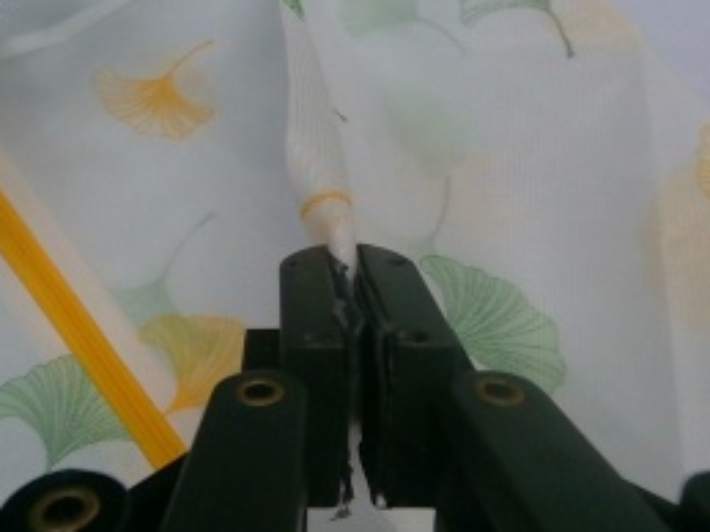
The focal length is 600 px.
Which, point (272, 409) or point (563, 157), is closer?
point (272, 409)

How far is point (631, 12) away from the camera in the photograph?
27.5 centimetres

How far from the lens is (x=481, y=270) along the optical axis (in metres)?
0.20

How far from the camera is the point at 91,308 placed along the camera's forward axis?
0.613 feet

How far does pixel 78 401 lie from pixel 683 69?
0.26 m

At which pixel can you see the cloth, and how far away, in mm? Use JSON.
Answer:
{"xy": [316, 141], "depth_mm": 160}

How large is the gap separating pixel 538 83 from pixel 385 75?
6.1 cm

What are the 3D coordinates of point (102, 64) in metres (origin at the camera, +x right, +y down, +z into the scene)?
(-0.110, -0.088, 0.249)

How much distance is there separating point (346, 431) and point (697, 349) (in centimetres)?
14.8

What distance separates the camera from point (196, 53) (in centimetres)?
25.4

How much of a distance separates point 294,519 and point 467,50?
0.774 ft

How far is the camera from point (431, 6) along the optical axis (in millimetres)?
271

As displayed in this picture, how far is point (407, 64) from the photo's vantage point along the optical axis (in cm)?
24.8

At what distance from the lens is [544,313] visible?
0.623ft

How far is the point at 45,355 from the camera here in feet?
0.58

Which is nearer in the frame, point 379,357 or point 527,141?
point 379,357

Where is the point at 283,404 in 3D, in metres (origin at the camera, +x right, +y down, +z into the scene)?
(-0.009, 0.017, 0.072)

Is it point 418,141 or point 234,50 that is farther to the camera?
point 234,50
